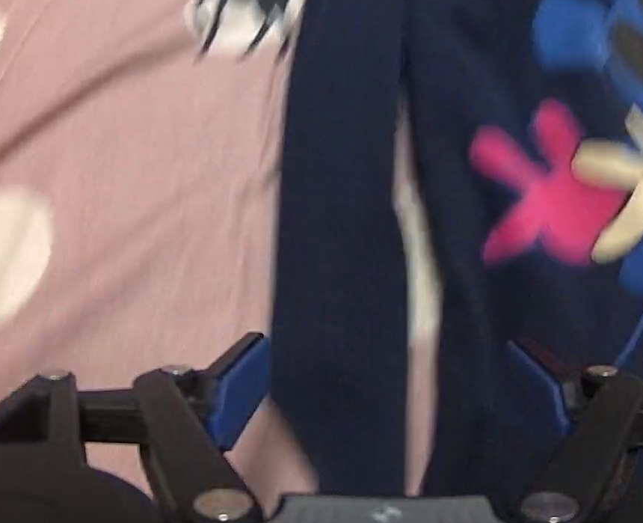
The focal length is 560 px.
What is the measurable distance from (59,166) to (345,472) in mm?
197

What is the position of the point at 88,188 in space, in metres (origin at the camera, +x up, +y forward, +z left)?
(0.033, 0.252, 0.113)

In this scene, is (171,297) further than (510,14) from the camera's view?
No

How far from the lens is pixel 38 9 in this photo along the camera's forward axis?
30.6 cm

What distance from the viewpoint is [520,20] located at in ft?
0.908

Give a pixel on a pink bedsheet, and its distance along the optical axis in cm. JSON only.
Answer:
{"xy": [81, 118], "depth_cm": 26.8}

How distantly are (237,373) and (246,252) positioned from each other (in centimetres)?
12.5

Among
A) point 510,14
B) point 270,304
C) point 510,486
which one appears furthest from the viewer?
point 510,14

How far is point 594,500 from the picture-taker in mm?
61

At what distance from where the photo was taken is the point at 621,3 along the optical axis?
287 mm

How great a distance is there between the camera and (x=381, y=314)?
224 mm

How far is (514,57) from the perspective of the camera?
26.8cm

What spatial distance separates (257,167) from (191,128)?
42mm

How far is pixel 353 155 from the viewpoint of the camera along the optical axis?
0.247 meters

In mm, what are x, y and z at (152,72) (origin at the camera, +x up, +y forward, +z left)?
(99, 278, 93)

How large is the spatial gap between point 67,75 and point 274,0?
0.127 meters

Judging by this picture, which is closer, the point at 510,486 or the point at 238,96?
the point at 510,486

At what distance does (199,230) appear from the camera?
9.62 inches
